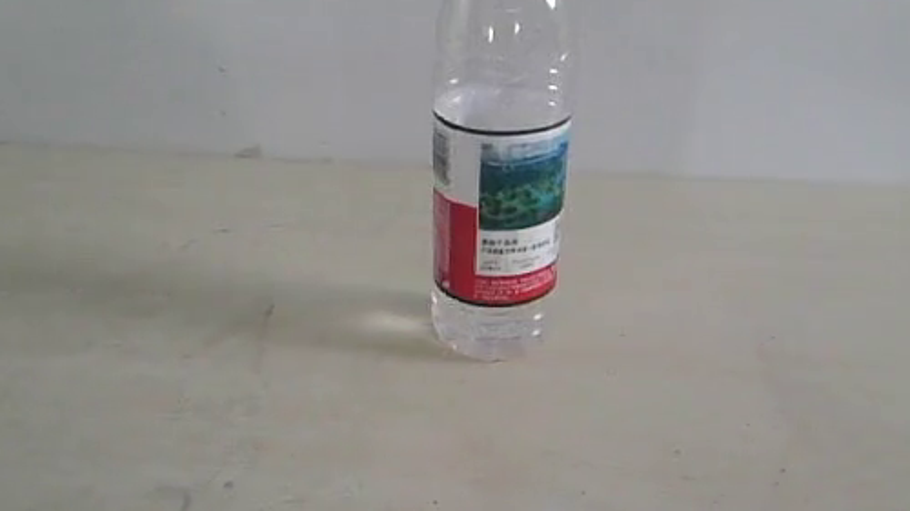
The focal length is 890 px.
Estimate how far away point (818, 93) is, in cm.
61.2
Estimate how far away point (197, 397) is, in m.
0.444
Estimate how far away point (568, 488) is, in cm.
39.0
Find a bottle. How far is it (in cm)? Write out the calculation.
Location: (505, 37)
Edge pixels: (435, 171), (564, 175)
Apparent span = √((564 - 435)² + (175 - 171)²) = 129 px
Actual span ≈ 6.1 cm
Distance = focal length · actual span / apparent span = 890 · 6.1 / 129 = 42.1 cm
